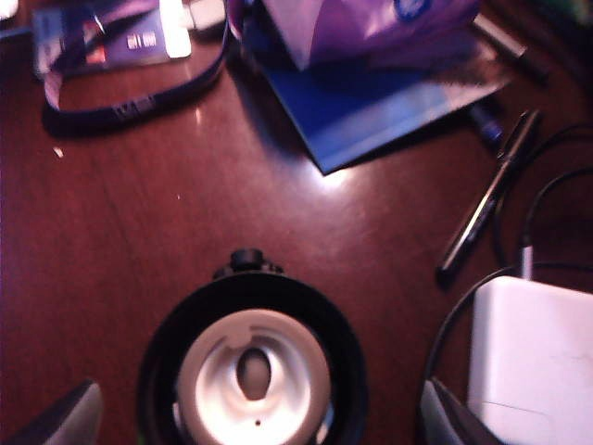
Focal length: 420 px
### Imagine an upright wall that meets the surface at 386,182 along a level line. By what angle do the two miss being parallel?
90°

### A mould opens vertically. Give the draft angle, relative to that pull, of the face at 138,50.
84°

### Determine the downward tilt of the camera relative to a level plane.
66°

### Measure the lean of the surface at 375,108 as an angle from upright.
82°

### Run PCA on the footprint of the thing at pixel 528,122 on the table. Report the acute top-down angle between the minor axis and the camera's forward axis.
56°

